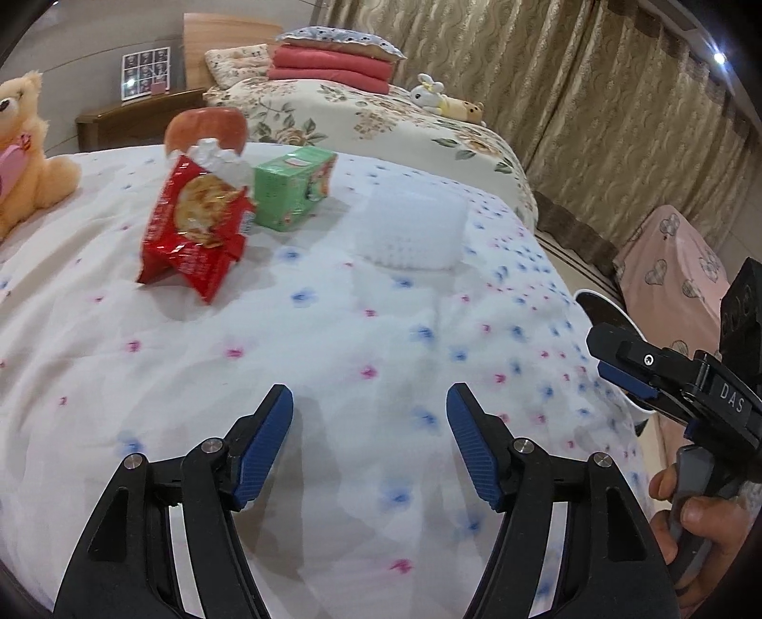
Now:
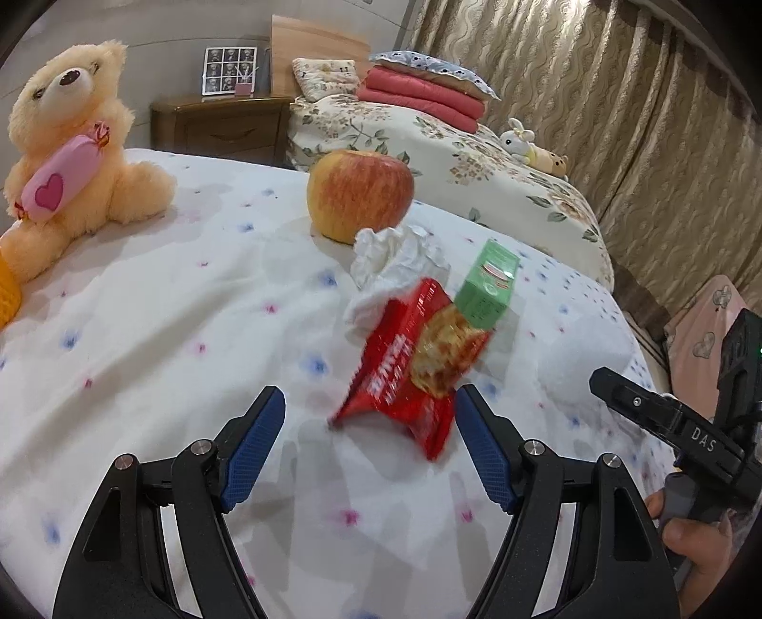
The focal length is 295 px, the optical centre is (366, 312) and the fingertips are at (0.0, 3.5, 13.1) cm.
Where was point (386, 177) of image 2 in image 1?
[210, 118]
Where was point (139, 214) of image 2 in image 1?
[55, 198]
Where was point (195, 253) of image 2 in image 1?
[87, 212]
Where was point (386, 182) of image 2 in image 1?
[209, 122]
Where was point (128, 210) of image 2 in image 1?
[47, 196]
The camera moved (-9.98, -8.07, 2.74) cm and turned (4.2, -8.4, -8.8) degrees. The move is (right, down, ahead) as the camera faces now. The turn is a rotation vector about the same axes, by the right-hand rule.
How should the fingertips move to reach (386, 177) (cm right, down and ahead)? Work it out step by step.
Match in image 1: (210, 118)
Lens distortion: too large to triangulate
Depth by eye ≈ 20.5 cm
Right of the camera ≈ 1.5 cm
Down from the camera ≈ -10.2 cm
Offset = (right, down, depth) - fingertips = (1.5, -10.2, 20.5) - (0.0, 3.5, 13.1) = (1.5, -13.7, 7.4) cm
Is that point where the fingertips would close? no
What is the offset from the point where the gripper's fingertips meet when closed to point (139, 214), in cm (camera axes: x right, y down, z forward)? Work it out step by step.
Match in image 1: (55, 198)
Lens distortion: too large to triangulate
Depth by eye ≈ 20.2 cm
Right of the camera ≈ -21.2 cm
Down from the camera ≈ -9.1 cm
Offset = (right, down, depth) - fingertips = (-21.2, -9.1, 20.2) - (0.0, 3.5, 13.1) = (-21.2, -12.6, 7.1) cm
Is that point where the fingertips would close? no
